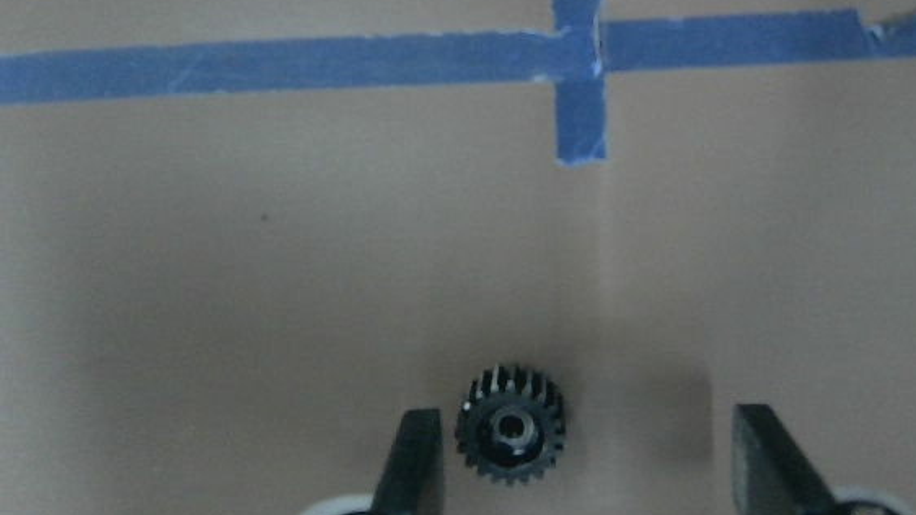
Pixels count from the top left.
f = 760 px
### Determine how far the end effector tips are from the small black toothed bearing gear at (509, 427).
That's about 19 millimeters.

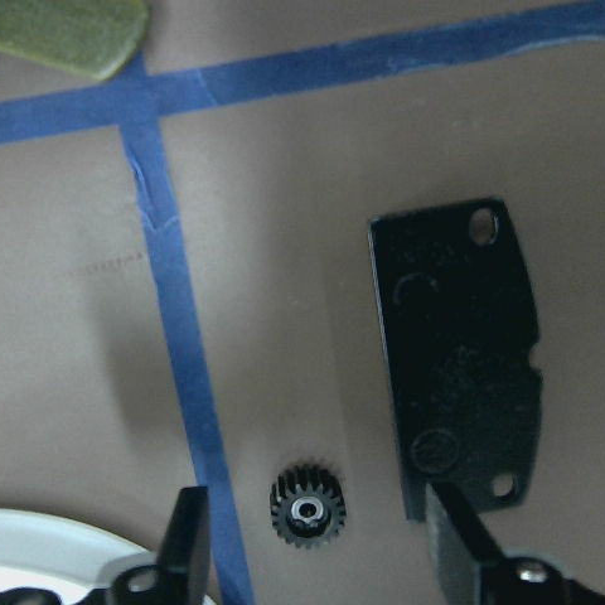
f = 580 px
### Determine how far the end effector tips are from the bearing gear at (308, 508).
That's about 11 millimeters.

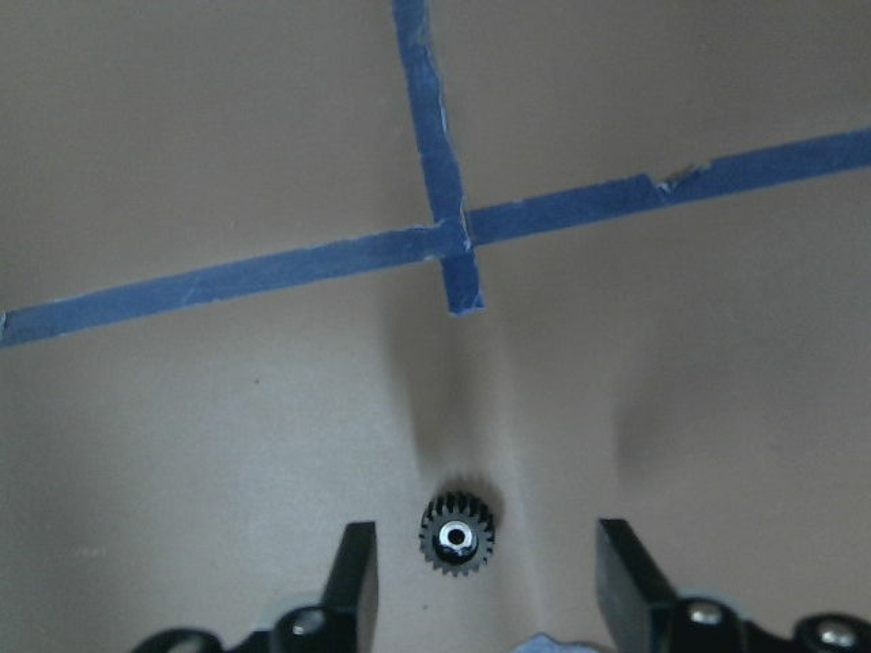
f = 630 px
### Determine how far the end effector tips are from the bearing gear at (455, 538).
That's about 25 millimeters.

